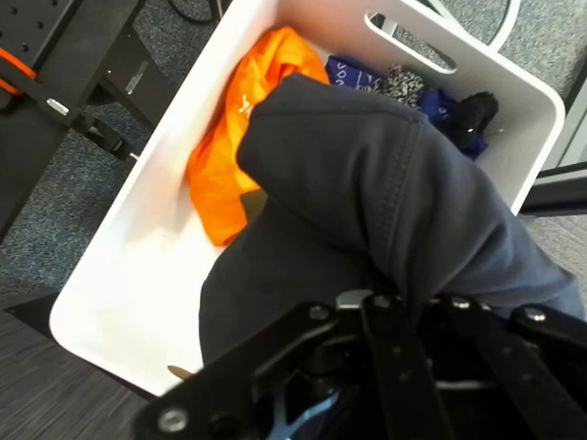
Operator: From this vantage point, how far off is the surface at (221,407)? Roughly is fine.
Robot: I'd say 9 centimeters.
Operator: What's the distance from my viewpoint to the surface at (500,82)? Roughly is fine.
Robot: The depth is 39 centimeters.
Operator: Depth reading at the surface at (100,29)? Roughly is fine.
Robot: I'd say 44 centimeters.
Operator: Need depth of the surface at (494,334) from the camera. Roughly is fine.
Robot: Close to 10 centimeters.
